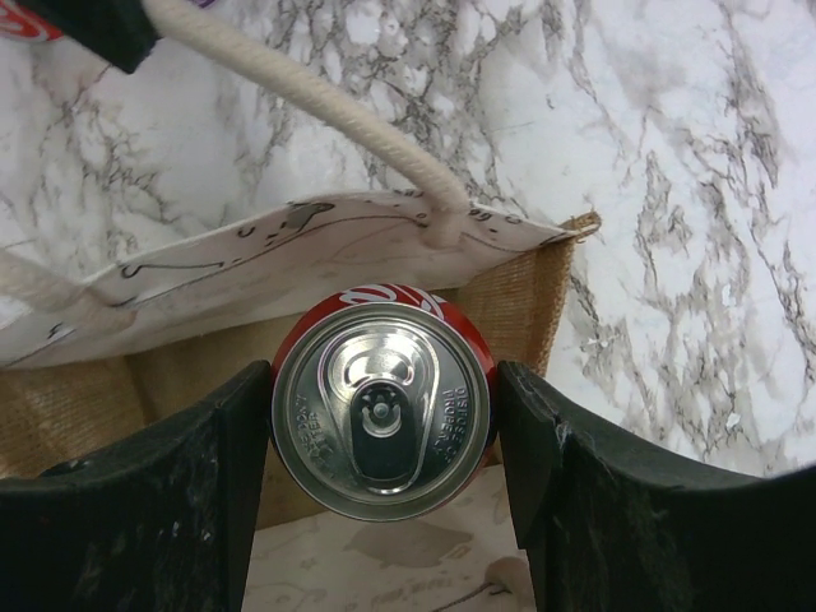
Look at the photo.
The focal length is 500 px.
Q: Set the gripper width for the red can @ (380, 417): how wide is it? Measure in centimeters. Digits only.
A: 5.3
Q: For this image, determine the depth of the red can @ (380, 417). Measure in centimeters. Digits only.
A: 12.2
